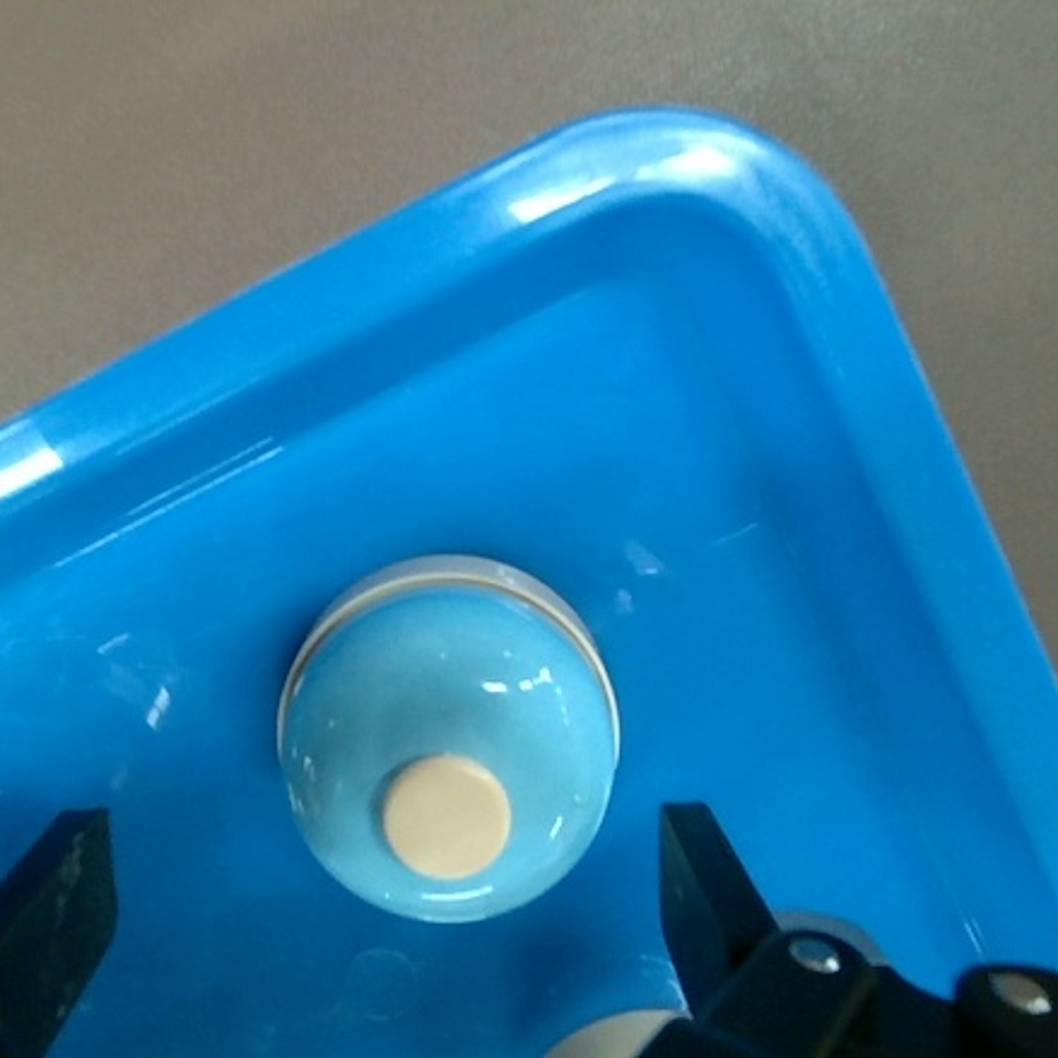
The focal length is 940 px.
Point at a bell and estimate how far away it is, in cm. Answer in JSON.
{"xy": [447, 733], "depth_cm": 14.9}
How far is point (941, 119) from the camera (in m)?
0.171
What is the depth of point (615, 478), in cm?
17.9
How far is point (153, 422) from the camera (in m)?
0.147
